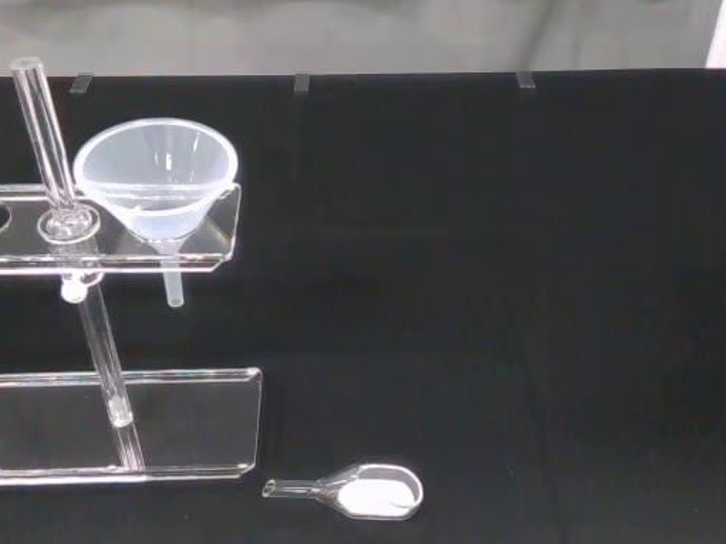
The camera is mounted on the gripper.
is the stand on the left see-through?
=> yes, the stand is made of clear material.
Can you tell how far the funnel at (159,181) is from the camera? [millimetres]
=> 514 millimetres
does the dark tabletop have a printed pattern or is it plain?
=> it's plain black with no printed pattern.
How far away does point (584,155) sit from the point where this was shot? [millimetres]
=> 919 millimetres
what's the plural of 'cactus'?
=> cacti or cactuses
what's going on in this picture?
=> a clear stand holds a translucent funnel on a black surface, with a small clear scoop-shaped dish holding something white lying nearby.
